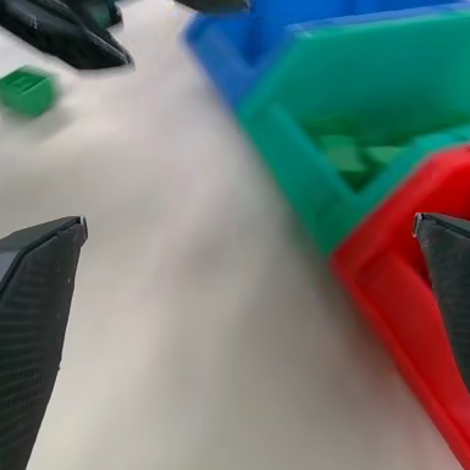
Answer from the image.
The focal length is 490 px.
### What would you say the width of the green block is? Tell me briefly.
In reality, the green block is 4.4cm wide.

